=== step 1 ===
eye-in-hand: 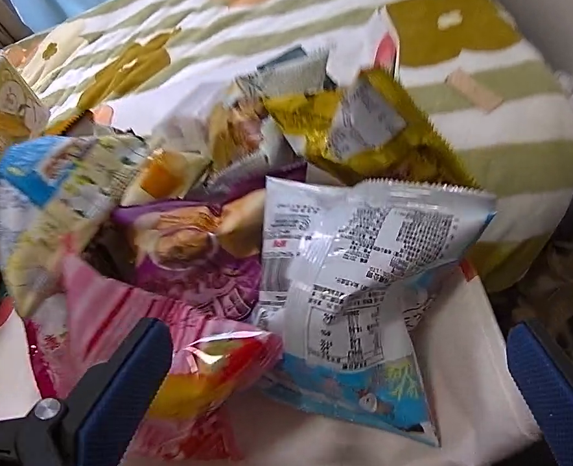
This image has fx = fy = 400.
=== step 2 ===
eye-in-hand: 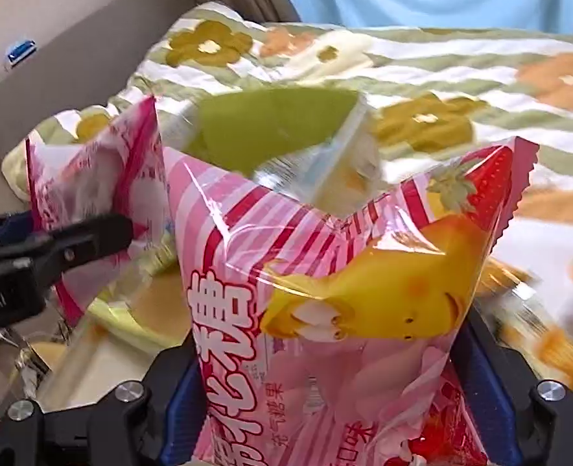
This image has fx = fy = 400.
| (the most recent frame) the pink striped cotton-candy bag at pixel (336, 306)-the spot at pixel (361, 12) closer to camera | The pink striped cotton-candy bag at pixel (336, 306). |
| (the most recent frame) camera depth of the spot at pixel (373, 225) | 8.5cm. |
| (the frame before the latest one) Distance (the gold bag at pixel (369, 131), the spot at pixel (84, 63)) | 97.3cm. |
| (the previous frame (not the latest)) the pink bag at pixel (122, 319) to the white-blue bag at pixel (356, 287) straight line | 10.5cm. |
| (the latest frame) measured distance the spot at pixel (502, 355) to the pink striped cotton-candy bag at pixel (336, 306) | 4.4cm. |
